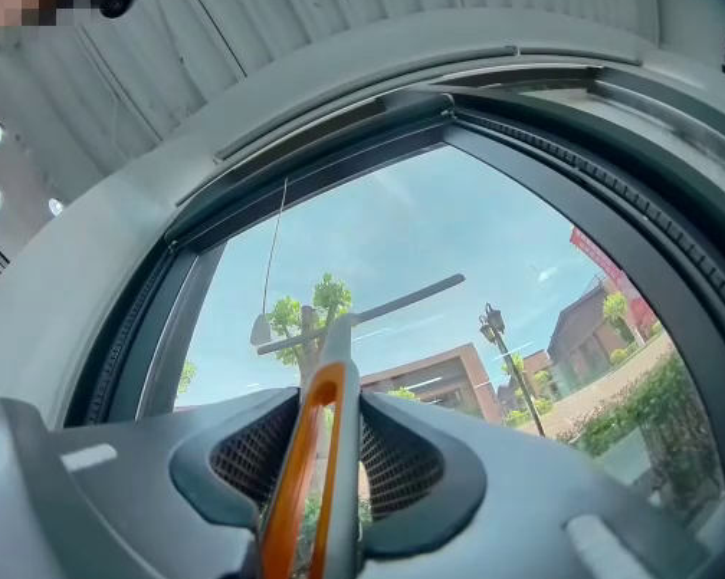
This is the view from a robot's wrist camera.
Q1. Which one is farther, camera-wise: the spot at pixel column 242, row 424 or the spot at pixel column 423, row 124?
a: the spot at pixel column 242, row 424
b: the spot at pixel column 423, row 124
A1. b

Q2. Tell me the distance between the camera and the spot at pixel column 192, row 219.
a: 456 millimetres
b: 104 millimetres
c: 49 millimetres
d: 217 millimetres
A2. a

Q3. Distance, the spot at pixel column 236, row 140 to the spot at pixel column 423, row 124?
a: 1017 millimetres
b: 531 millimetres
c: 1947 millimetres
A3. a

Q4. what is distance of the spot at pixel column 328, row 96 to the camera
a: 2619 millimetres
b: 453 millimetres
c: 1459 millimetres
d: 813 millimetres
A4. d

